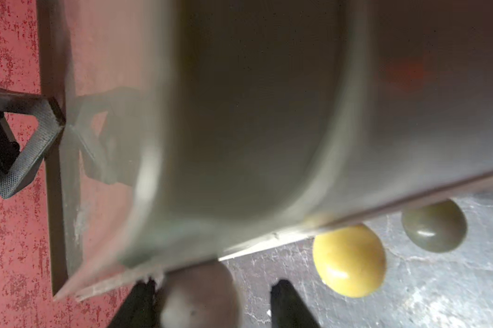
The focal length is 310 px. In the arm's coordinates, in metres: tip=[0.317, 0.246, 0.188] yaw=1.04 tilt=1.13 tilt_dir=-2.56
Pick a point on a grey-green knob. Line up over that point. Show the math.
Grey-green knob: at (198, 314)
Spot straight below the gripper: (354, 253)
Gap right in the image ≈ 0.008 m, ignoring height (the point only appears left of the landing spot because of the viewpoint)
Gap up in the image ≈ 0.002 m
Image right, in the arm's axes = (cos(yaw), sin(yaw)) = (cos(1.04), sin(1.04)) = (0.506, 0.862)
Image up, in the arm's axes = (-sin(yaw), cos(yaw)) = (-0.862, 0.506)
Move = gap right × image right + gap up × image up = 0.008 × (0.506, 0.862) + 0.002 × (-0.862, 0.506) = (0.002, 0.008) m
Goal = tip + move = (0.317, 0.246) + (0.002, 0.008) = (0.319, 0.254) m
Length of the move = √(0.002² + 0.008²) = 0.008 m
Lined up before the move (within 0.02 m)? 0.008 < 0.02, so yes
